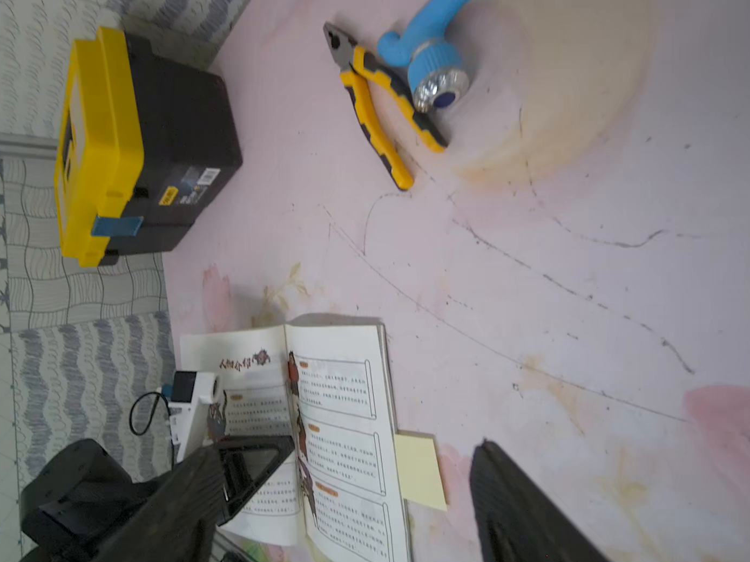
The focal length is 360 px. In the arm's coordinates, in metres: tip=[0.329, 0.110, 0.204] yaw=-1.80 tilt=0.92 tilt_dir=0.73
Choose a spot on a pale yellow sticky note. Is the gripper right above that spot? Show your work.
Pale yellow sticky note: pixel (417, 453)
Spot straight below the gripper: (567, 350)
Gap right in the image ≈ -0.114 m
Gap up in the image ≈ -0.102 m
Image right, in the arm's axes = (cos(yaw), sin(yaw)) = (cos(-1.80), sin(-1.80)) = (-0.227, -0.974)
Image up, in the arm's axes = (-sin(yaw), cos(yaw)) = (0.974, -0.227)
Move = gap right * image right + gap up * image up = -0.114 * (-0.227, -0.974) + (-0.102) * (0.974, -0.227) = (-0.073, 0.134) m
Target = tip + move = (0.329, 0.110) + (-0.073, 0.134) = (0.256, 0.244) m
Distance to move = sqrt((-0.073)^2 + 0.134^2) = 0.153 m
Lined up (within 0.02 m)? 0.153 >= 0.02, so no
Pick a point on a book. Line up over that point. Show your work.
Book: pixel (305, 378)
Spot straight below the gripper: (567, 350)
Gap right in the image ≈ -0.269 m
Gap up in the image ≈ -0.077 m
Image right, in the arm's axes = (cos(yaw), sin(yaw)) = (cos(-1.80), sin(-1.80)) = (-0.227, -0.974)
Image up, in the arm's axes = (-sin(yaw), cos(yaw)) = (0.974, -0.227)
Move = gap right * image right + gap up * image up = -0.269 * (-0.227, -0.974) + (-0.077) * (0.974, -0.227) = (-0.014, 0.279) m
Target = tip + move = (0.329, 0.110) + (-0.014, 0.279) = (0.315, 0.389) m
Distance to move = sqrt((-0.014)^2 + 0.279^2) = 0.279 m
Lined up before the move (within 0.02 m)? 0.279 >= 0.02, so no
